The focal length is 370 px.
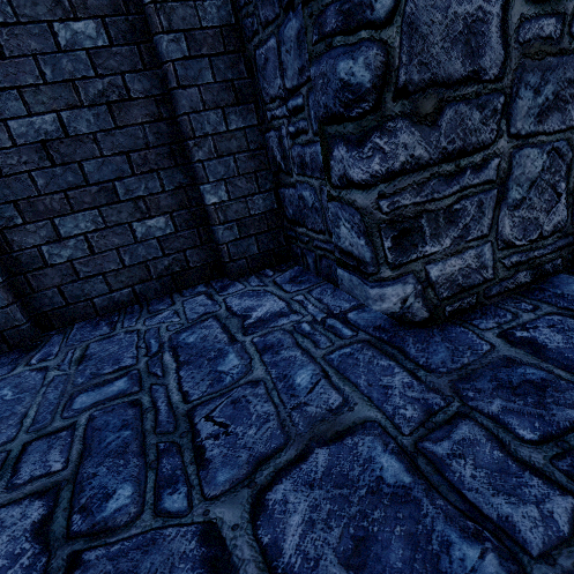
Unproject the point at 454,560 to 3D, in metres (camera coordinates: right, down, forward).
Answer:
(0.47, 0.77, 0.96)

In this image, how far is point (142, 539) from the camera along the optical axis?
4.14 feet

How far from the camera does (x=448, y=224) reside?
1.92 metres

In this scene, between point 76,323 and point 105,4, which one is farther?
point 76,323

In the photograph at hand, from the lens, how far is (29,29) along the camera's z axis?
298 cm

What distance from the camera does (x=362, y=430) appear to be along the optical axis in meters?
1.49

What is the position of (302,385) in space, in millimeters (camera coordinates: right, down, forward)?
(83, 516, 1883)

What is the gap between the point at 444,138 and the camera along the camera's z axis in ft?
5.81

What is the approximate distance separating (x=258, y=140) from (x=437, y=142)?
211 centimetres

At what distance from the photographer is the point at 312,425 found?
159 cm

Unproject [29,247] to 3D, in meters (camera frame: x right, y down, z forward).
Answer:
(-2.16, -0.31, 3.31)

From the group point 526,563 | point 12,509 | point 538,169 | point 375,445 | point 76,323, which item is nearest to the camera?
point 526,563

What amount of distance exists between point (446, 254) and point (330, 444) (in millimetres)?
1180

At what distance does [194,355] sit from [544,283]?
2333 millimetres

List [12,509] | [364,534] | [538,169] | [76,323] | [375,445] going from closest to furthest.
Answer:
[364,534]
[375,445]
[12,509]
[538,169]
[76,323]

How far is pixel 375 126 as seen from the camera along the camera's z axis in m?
1.66

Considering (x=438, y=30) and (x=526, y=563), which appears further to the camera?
(x=438, y=30)

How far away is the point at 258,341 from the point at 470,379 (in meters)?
1.32

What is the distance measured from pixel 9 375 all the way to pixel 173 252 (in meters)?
1.63

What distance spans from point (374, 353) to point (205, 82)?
268 cm

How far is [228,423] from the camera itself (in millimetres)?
1736

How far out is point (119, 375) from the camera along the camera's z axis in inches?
95.4

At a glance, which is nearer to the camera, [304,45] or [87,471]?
[87,471]
